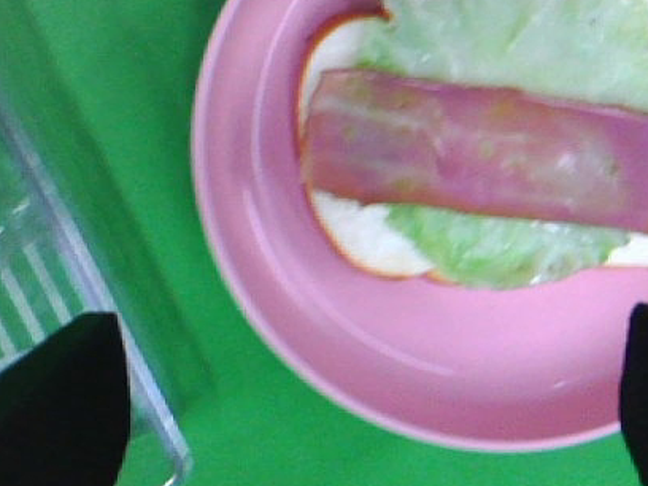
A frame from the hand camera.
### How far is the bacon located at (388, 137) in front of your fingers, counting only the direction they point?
That'd be 13.9 cm.

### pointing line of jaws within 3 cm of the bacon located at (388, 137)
yes

